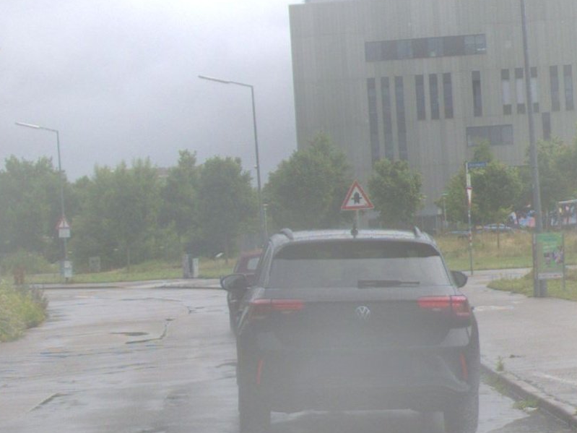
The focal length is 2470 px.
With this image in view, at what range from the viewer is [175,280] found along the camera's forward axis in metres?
17.2

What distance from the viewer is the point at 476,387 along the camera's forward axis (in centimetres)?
1718

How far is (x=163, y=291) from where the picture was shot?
17.4 m

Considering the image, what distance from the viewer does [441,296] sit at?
1711 cm

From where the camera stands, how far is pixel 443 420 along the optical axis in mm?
17181

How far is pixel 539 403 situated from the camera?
20.8 meters

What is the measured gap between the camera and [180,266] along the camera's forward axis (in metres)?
17.2

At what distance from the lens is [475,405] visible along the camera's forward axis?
56.5 feet

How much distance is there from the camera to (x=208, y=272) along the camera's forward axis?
678 inches
